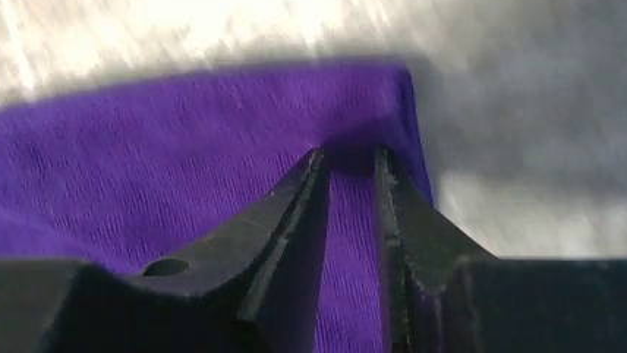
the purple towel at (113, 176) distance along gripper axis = 1.2 cm.
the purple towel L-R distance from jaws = Left: 7.4 cm.
